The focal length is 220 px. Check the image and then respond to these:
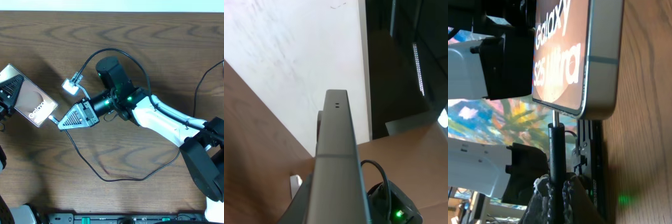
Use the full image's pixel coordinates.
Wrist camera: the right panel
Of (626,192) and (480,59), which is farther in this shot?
(626,192)

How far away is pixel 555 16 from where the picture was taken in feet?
0.249

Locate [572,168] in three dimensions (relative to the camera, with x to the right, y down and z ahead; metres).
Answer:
(0.024, 0.112, 0.423)

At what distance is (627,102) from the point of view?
0.387 meters

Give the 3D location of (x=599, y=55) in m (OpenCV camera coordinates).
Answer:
(0.009, -0.013, 0.048)

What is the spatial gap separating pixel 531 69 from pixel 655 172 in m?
0.210

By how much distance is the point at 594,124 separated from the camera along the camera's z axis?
1.427 ft

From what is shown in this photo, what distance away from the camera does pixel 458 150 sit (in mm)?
278

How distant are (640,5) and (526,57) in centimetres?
34.3

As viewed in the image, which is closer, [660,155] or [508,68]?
[508,68]

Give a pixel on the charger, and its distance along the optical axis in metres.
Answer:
[555,151], 0.091 metres

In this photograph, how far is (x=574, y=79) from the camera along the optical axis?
55 millimetres

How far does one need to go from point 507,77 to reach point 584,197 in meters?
0.168

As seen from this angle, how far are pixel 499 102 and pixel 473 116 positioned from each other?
23.2 centimetres

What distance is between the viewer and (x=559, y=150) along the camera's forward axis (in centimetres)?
9.1

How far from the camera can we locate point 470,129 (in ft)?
4.518

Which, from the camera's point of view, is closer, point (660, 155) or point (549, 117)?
point (660, 155)

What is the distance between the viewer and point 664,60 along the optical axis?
335mm
